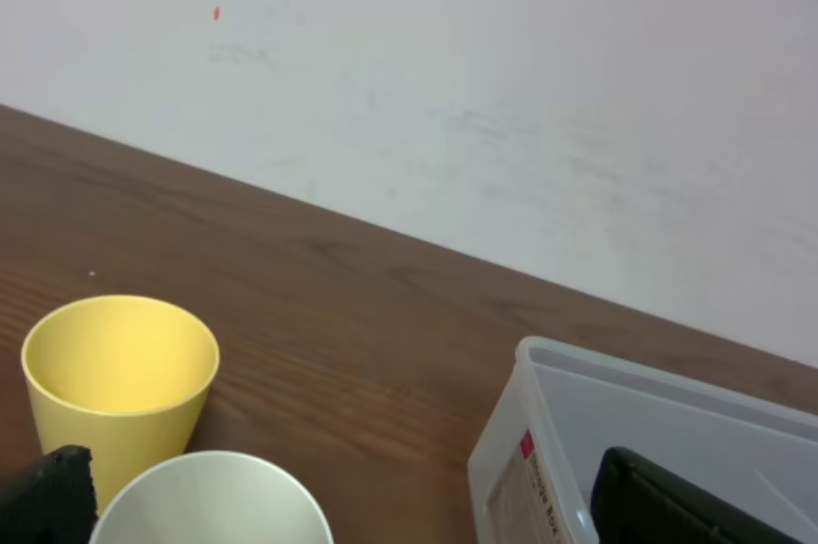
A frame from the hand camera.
Operator: The yellow cup at pixel [119, 351] closer than 40 cm to the fingertips?
Robot: yes
Operator: Should the TCP slide left or right to align with the white cup at pixel [213, 517]?
Robot: Left for the white cup at pixel [213, 517].
Operator: how far from the container at pixel [585, 403] are the gripper tips right now
Robot: It measures 26.8 cm.
Operator: How far does the TCP still need to travel forward to reach the level of the white cup at pixel [213, 517]?
Robot: Approx. 7.6 cm.
